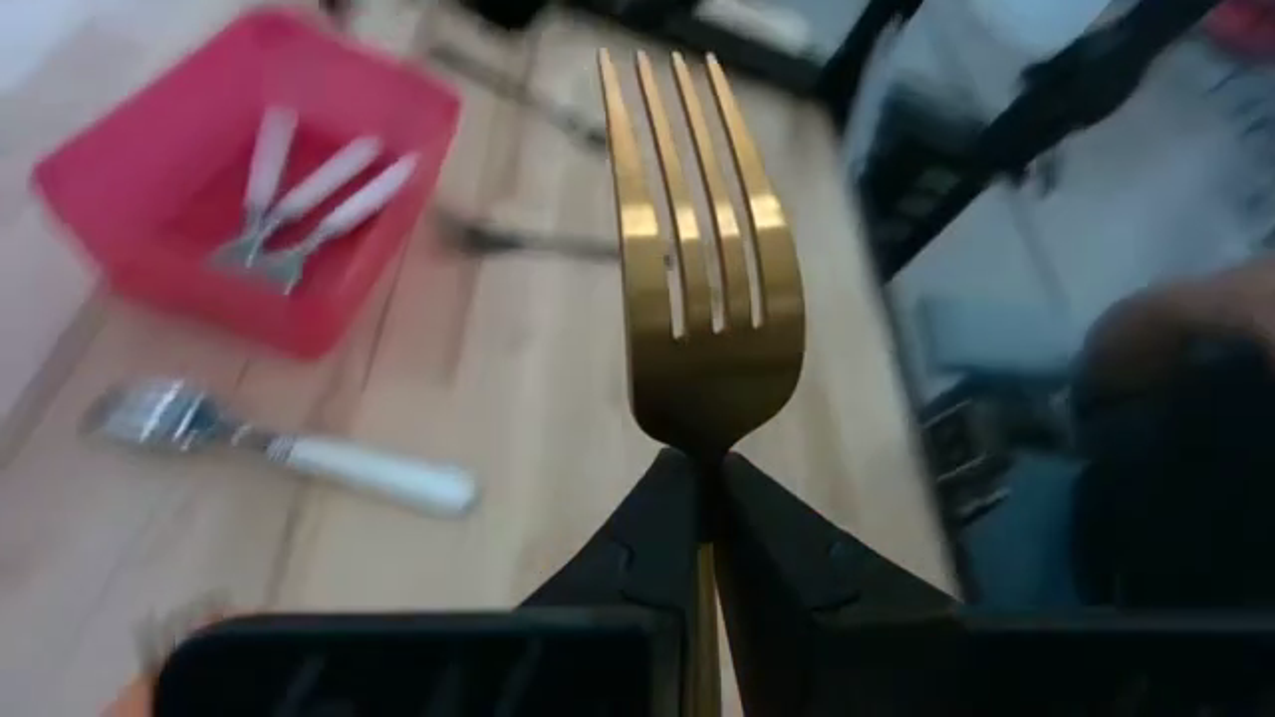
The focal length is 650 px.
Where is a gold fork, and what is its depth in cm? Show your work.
Position in the image: (714, 347)
Endpoints: (631, 385), (799, 369)
Size in pixels = √((799 − 631)² + (385 − 369)²) = 169 px
Actual size ≈ 2.5 cm
Depth = focal length × actual size / size in pixels = 650 × 2.5 / 169 = 9.6 cm
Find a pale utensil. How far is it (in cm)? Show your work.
Position in the image: (156, 415)
Endpoints: (98, 399), (475, 484)
Size in pixels = √((475 − 98)² + (484 − 399)²) = 386 px
Actual size ≈ 16.8 cm
Depth = focal length × actual size / size in pixels = 650 × 16.8 / 386 = 28.3 cm
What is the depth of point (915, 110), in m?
0.74
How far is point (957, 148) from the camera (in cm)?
73.2
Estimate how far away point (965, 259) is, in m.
2.29
